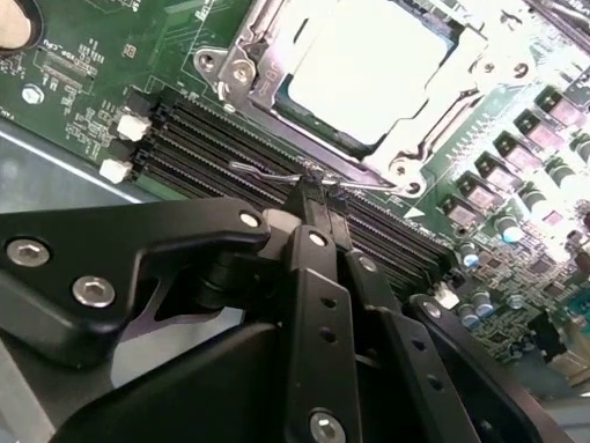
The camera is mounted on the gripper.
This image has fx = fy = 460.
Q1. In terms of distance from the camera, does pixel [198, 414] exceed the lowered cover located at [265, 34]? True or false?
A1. false

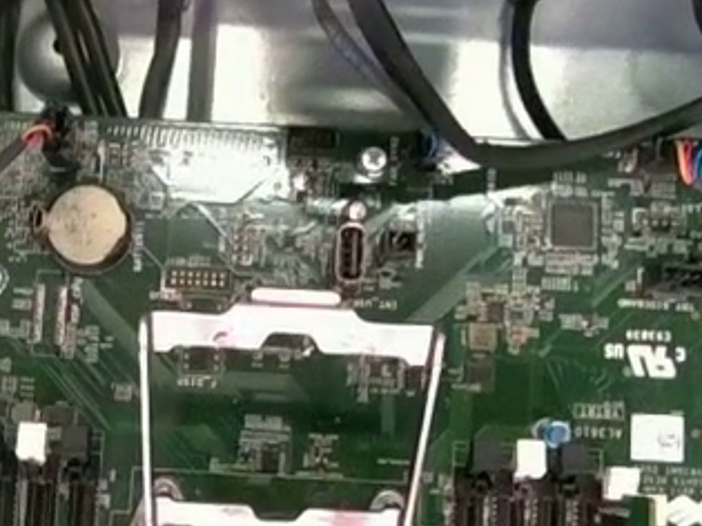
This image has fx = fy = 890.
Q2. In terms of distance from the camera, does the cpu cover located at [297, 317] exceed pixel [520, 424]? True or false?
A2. false

